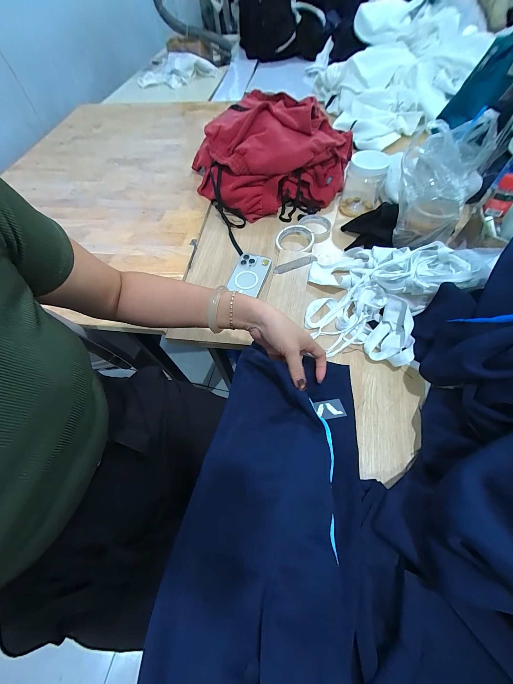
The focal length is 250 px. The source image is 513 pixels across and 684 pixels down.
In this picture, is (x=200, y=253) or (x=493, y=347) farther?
(x=200, y=253)

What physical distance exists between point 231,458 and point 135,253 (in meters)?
0.563

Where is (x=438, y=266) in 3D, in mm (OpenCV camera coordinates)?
(326, -135, 440)

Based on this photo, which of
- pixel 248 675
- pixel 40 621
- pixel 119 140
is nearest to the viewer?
pixel 248 675

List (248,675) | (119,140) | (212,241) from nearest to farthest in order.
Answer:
(248,675) < (212,241) < (119,140)

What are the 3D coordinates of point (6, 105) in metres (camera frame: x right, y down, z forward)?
(-1.278, -1.208, 1.259)

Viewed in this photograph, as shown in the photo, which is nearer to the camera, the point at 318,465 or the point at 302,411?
the point at 318,465

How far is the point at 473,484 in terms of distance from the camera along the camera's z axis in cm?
22.3

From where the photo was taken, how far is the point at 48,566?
25.5 cm

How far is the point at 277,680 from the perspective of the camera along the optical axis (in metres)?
0.184

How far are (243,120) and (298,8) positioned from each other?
1.085 metres

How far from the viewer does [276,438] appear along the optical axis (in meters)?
0.343

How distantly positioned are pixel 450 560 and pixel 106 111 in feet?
5.459

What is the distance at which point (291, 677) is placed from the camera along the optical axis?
0.184 meters

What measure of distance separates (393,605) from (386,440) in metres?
0.175

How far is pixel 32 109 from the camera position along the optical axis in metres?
1.294

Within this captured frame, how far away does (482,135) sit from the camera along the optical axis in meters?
0.530

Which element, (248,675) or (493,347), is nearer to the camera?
(248,675)

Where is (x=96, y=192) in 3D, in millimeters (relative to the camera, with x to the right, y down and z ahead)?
(-511, -478, 786)

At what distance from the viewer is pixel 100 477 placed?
298mm

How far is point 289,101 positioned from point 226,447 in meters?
0.841

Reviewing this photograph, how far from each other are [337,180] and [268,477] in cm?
75.0

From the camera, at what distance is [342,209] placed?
691 millimetres
